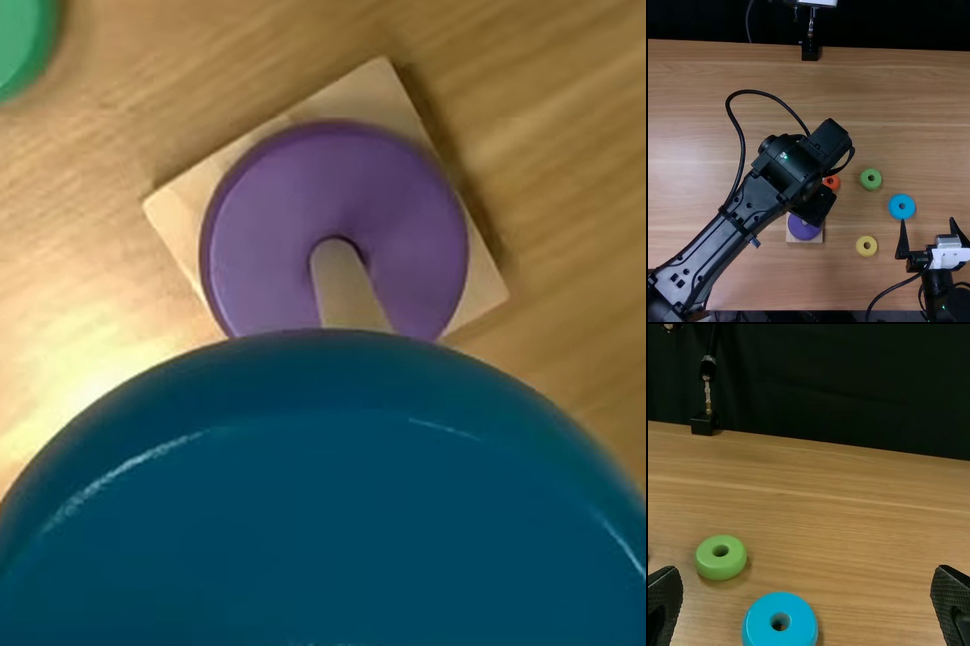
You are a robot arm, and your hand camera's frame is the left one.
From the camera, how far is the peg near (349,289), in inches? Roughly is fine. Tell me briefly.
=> Relative to the camera, the peg near (349,289) sits at a depth of 8 inches.
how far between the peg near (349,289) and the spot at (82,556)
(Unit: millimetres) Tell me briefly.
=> distance from the peg near (349,289) to the spot at (82,556) is roughly 143 millimetres
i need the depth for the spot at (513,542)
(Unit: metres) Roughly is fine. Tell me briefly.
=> The camera sees the spot at (513,542) at a depth of 0.07 metres.
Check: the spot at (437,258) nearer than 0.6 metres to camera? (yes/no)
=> Yes
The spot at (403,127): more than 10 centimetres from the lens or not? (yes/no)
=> Yes
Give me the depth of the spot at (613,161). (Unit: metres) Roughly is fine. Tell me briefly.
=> From the lens, the spot at (613,161) is about 0.29 metres away.
